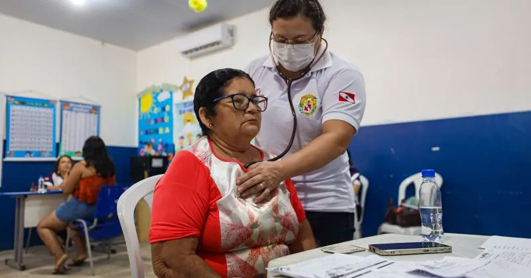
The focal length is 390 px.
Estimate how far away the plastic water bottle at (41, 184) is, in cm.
429.3
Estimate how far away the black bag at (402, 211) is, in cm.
292.0
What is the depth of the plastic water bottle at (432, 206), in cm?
129.9
